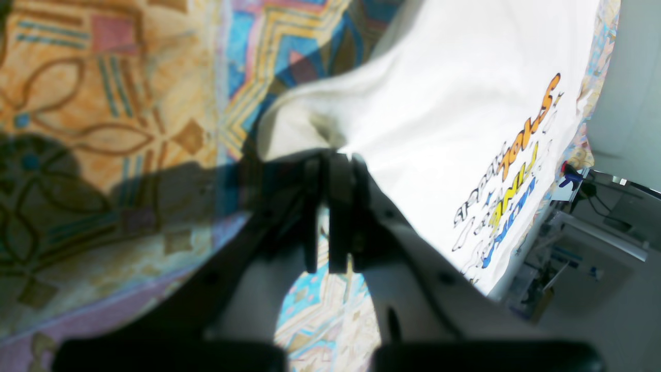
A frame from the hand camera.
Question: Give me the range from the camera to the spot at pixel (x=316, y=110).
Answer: 10.0 centimeters

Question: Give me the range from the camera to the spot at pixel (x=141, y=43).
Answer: 6.4 centimeters

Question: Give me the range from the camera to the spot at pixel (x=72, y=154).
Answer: 6.3 centimeters

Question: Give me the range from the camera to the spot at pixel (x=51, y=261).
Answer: 6.8 centimeters

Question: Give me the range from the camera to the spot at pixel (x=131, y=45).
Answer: 6.3 centimeters

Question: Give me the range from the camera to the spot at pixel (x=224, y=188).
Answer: 9.2 centimeters

